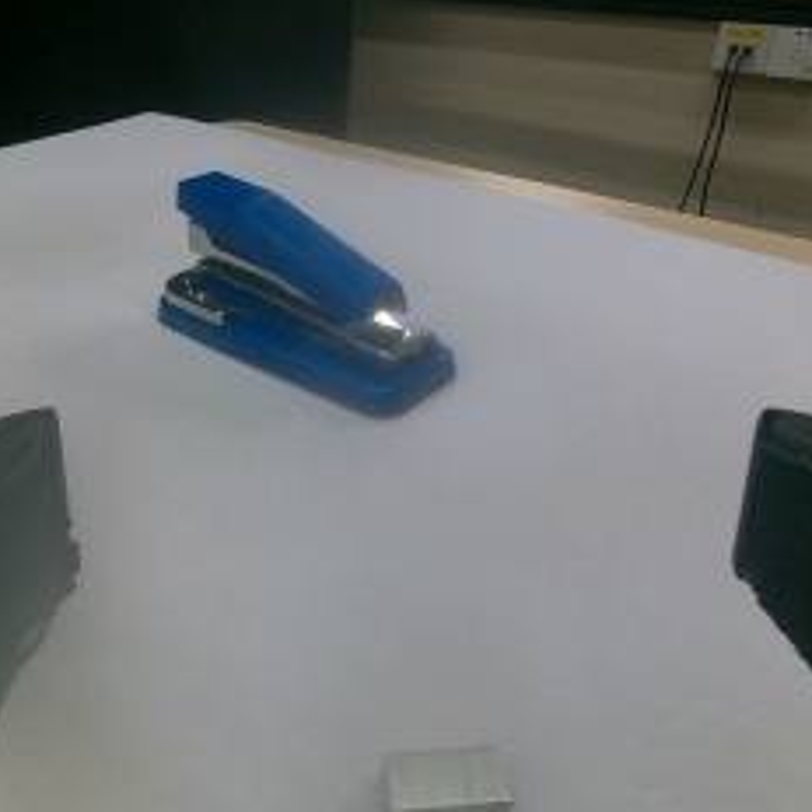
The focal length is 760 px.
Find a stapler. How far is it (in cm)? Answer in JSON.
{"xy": [302, 292], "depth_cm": 29.1}
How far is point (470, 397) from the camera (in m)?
0.28
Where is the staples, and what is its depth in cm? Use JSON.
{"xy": [446, 778], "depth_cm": 15.9}
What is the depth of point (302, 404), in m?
0.28
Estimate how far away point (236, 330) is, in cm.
30.9
